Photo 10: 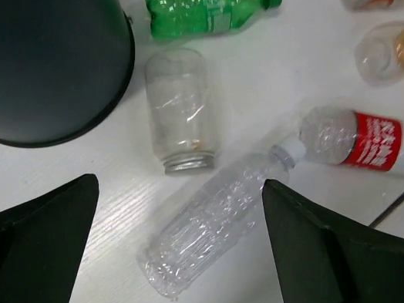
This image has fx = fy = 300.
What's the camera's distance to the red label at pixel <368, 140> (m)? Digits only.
0.313

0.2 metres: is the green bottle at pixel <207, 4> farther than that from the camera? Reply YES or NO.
YES.

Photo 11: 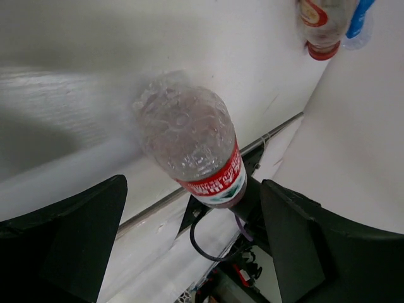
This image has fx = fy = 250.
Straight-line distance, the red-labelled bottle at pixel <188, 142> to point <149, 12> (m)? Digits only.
0.076

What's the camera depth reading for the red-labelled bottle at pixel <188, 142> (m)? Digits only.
0.157

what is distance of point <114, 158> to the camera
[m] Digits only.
0.173

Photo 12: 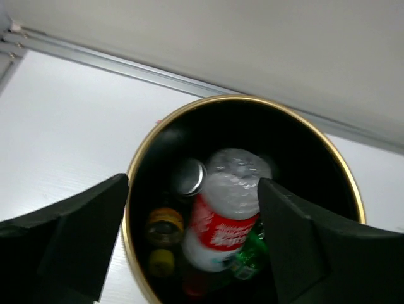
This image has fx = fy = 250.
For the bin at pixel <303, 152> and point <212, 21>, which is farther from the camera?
point <212, 21>

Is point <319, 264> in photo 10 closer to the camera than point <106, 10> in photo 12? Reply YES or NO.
YES.

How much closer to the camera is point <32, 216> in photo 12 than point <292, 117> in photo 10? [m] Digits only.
0.290

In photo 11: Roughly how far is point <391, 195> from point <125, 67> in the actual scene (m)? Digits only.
0.607

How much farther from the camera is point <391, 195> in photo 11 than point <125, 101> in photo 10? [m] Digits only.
0.167

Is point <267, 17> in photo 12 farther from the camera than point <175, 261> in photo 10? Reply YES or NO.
YES.

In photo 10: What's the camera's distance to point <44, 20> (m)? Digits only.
0.179

